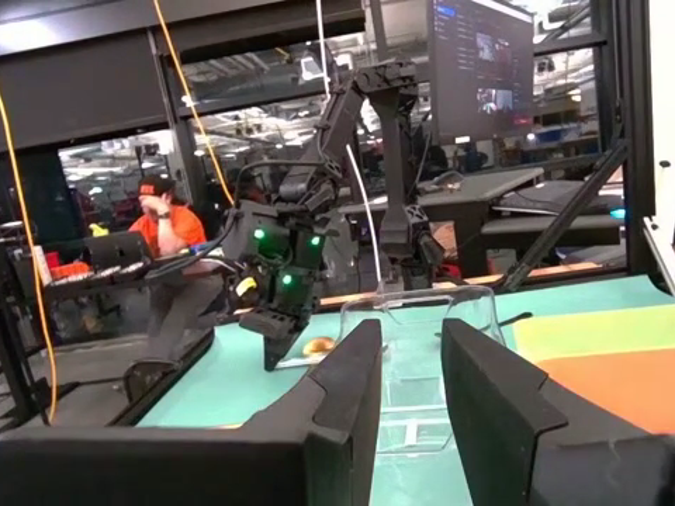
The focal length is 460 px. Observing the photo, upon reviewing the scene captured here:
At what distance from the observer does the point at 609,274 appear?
0.741 m

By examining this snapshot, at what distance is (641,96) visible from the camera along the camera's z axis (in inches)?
25.31

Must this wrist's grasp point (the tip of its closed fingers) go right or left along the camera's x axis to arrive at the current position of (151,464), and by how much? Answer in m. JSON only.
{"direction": "left", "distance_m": 0.032}

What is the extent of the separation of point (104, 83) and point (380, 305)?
3267 mm

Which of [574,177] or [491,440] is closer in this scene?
[491,440]

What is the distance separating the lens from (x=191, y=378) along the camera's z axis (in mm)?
662

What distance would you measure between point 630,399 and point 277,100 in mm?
3482

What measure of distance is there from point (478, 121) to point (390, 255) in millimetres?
591

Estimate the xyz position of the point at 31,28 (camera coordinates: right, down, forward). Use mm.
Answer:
(-1982, -1459, 3082)

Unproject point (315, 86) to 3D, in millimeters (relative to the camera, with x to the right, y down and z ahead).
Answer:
(-159, -1263, 3476)

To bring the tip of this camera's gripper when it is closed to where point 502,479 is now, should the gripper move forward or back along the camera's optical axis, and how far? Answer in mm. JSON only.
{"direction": "back", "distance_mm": 41}

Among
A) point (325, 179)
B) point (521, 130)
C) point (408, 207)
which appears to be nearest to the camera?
point (325, 179)

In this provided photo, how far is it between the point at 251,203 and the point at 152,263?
185.8cm

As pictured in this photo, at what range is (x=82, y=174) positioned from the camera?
3608mm

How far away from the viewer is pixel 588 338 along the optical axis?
0.476m

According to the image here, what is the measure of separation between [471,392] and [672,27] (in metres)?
3.729

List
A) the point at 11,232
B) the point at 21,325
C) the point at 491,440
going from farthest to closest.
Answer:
the point at 21,325 → the point at 11,232 → the point at 491,440

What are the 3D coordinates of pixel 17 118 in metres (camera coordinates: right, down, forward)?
(-2.251, -0.948, 3.346)

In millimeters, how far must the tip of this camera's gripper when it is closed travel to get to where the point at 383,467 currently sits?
333

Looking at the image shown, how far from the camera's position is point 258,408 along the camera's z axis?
54.4cm

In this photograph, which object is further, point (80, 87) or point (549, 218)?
point (80, 87)

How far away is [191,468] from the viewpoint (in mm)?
36

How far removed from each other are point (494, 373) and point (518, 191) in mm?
1290

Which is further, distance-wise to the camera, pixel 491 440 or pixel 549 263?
pixel 549 263

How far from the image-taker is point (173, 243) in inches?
100.11

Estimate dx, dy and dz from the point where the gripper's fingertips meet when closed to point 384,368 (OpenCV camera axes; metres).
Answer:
(0.043, 0.128, 0.468)

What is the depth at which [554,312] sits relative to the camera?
642 mm
